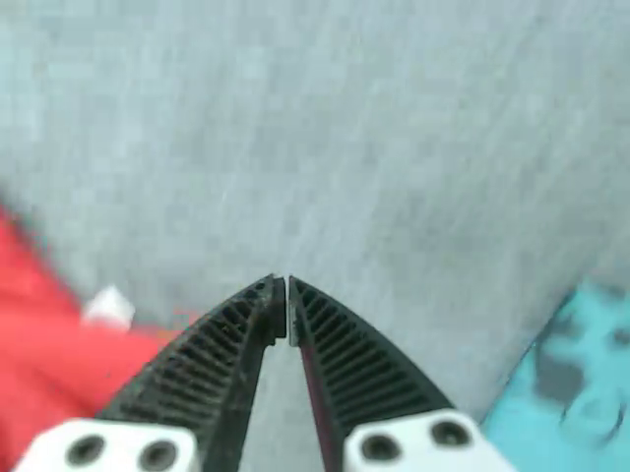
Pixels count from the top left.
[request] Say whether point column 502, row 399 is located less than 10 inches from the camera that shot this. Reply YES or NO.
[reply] YES
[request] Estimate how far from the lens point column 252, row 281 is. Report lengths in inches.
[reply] 7.2 inches
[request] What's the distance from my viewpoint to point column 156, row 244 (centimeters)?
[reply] 17.9 centimeters
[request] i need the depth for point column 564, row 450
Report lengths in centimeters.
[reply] 18.3 centimeters
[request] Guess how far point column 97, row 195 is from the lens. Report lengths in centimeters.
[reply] 17.5 centimeters
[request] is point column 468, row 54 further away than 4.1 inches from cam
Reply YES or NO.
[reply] YES
